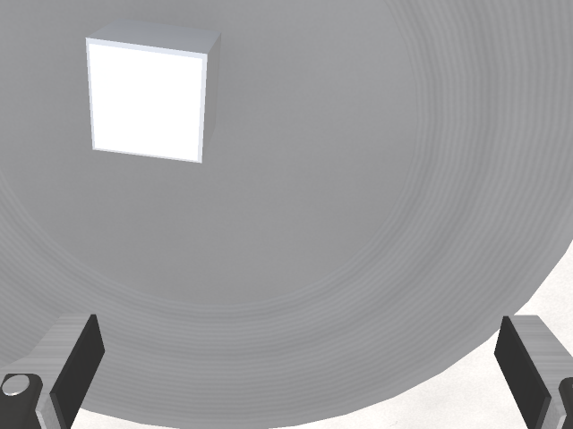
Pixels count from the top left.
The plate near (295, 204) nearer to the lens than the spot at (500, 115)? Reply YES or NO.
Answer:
NO.
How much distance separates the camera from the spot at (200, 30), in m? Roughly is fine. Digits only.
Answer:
0.12
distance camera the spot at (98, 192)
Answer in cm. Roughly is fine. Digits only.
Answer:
15
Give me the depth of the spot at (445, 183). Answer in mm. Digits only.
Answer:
138
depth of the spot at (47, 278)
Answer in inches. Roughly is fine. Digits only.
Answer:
6
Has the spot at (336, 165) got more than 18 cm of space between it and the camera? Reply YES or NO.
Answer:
NO.
